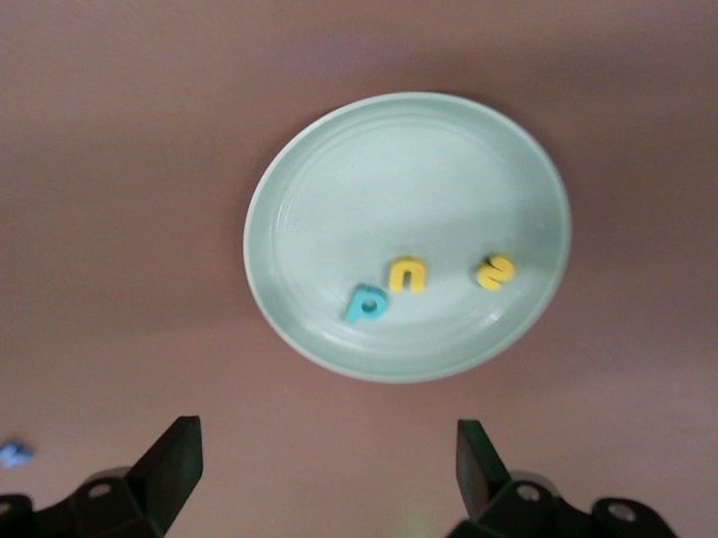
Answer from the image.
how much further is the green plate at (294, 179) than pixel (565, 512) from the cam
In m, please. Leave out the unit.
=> 0.154
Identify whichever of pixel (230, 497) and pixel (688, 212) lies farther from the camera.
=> pixel (230, 497)
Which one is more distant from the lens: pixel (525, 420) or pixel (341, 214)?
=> pixel (525, 420)
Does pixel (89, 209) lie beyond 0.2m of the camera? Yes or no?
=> yes
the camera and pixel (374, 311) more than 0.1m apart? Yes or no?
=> yes
